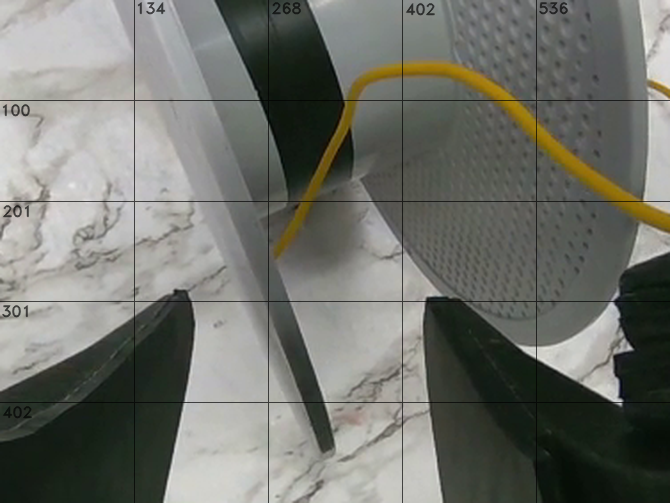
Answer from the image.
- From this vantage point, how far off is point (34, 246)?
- 26.7 cm
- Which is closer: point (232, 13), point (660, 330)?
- point (660, 330)
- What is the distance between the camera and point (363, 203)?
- 29.3 cm
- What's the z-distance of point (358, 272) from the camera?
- 29.4 cm
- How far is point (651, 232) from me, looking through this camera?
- 32.1 cm
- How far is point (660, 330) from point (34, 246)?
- 24.8 cm
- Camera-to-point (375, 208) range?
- 29.3 cm
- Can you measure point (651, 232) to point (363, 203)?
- 13.8 cm
